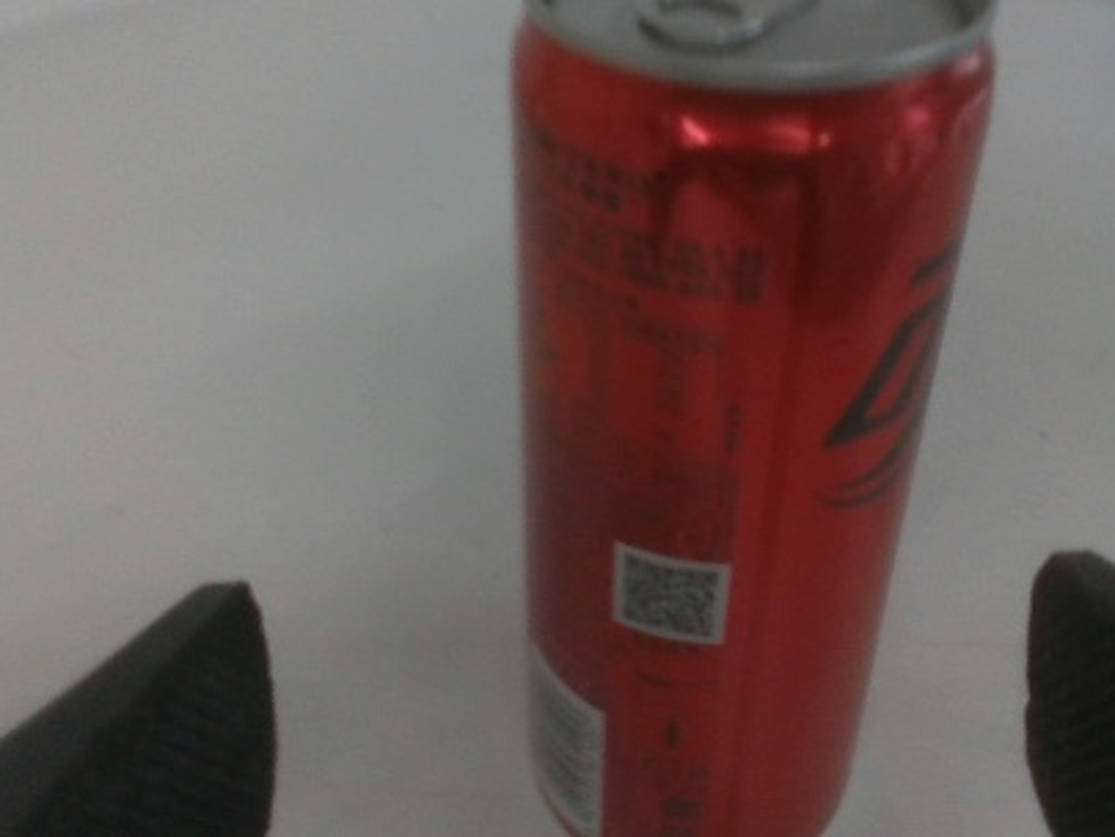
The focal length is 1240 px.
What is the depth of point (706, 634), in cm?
16.1
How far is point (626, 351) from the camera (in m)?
0.140
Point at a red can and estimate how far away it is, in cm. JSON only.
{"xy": [758, 56], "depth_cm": 13.3}
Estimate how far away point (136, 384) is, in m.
0.303
